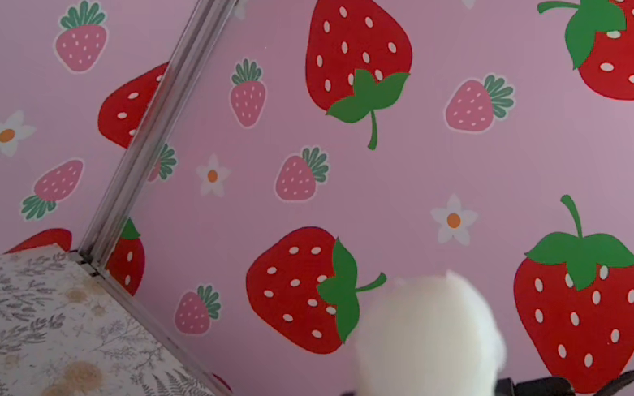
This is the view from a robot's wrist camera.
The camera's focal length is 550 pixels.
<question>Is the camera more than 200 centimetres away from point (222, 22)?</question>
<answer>No.</answer>
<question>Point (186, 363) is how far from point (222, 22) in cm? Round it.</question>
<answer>~47 centimetres.</answer>
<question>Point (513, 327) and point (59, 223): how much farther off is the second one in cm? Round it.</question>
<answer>~25 centimetres.</answer>
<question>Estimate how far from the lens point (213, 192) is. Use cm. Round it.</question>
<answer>~90 centimetres.</answer>
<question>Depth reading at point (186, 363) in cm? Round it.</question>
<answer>~88 centimetres.</answer>
